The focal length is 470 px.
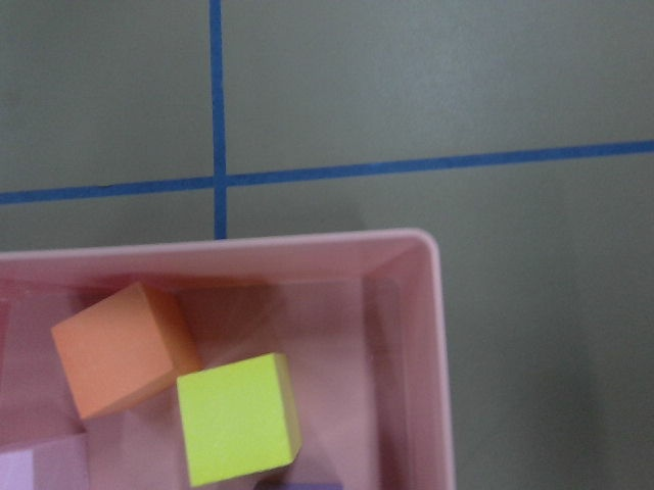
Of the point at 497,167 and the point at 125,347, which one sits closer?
the point at 125,347

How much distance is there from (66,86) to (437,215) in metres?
0.34

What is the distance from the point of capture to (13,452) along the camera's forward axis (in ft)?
0.97

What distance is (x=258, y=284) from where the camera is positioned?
1.192 feet

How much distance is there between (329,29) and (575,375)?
0.34 metres

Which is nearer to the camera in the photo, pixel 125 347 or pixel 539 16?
pixel 125 347

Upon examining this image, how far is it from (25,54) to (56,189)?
0.14m

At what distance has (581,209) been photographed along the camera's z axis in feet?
1.21

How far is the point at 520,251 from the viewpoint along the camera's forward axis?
36.5 centimetres

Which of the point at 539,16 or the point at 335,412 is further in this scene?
the point at 539,16

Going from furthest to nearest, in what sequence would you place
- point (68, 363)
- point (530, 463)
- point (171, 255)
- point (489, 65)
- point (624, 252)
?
point (489, 65) → point (624, 252) → point (530, 463) → point (68, 363) → point (171, 255)

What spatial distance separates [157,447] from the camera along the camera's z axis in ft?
1.12

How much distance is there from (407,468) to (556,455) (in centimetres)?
10.7

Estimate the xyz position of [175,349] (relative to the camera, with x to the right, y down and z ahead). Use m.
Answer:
(-0.101, 0.071, 0.315)

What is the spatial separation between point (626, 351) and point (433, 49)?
0.28 m

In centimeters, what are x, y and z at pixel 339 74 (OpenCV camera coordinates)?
(1.1, -14.5, 40.3)

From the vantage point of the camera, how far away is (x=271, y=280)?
1.141 feet

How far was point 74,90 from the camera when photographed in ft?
1.35

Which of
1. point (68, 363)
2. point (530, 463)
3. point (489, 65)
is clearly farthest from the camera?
point (489, 65)

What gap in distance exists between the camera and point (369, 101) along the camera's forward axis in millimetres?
397

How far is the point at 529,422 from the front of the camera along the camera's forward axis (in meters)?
0.34

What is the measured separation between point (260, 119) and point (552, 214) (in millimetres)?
249

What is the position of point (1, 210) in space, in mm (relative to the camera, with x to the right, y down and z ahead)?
(-271, -27, 390)
